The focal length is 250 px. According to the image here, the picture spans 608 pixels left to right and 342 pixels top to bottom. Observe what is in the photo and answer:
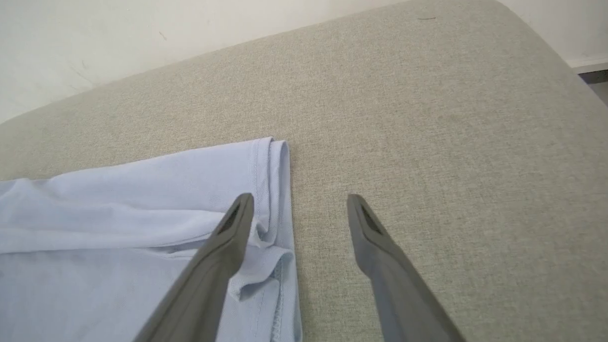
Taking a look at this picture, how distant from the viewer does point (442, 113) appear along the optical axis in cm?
22.0

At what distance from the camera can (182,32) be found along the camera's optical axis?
51.0cm

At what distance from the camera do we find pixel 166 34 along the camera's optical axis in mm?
514

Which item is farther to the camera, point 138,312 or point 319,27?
point 319,27

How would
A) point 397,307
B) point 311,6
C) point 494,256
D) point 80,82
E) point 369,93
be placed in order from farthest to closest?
1. point 80,82
2. point 311,6
3. point 369,93
4. point 494,256
5. point 397,307

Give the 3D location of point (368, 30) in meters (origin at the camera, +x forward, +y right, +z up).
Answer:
(0.323, 0.082, 0.180)

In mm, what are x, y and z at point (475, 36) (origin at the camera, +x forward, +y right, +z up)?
(277, 191, 151)

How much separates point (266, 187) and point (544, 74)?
285mm

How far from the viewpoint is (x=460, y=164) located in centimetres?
19.0

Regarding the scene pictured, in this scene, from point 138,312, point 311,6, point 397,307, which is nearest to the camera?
point 397,307

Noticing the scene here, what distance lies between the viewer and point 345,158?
0.211 m

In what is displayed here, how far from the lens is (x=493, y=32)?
0.278 m

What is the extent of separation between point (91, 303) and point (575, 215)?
0.378m

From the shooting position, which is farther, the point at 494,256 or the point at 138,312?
the point at 138,312

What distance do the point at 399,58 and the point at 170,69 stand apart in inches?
13.90

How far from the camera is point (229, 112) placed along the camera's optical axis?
0.915ft

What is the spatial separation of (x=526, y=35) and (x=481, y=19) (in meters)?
0.053

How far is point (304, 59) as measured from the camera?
12.23 inches

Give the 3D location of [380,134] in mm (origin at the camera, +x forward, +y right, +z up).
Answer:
(218, 67, 32)

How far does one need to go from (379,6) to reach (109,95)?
500 millimetres

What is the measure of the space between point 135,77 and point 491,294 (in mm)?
557

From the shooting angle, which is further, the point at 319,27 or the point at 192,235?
the point at 319,27

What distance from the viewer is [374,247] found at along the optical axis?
0.079 metres
